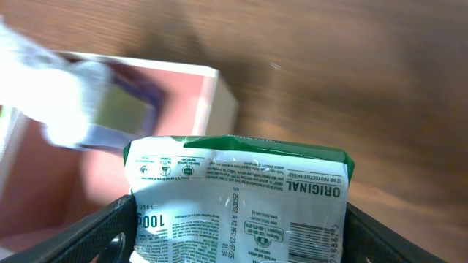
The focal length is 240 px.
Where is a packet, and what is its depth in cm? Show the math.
Location: (241, 196)
Edge pixels: (135, 199), (346, 199)
Span in pixels = 346 − 135 = 211 px
Physical span ≈ 7.7 cm
Depth = focal length × physical span / span in pixels = 240 × 7.7 / 211 = 8.8 cm
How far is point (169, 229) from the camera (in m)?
0.09
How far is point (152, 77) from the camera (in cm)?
23.4
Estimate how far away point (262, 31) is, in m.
0.28
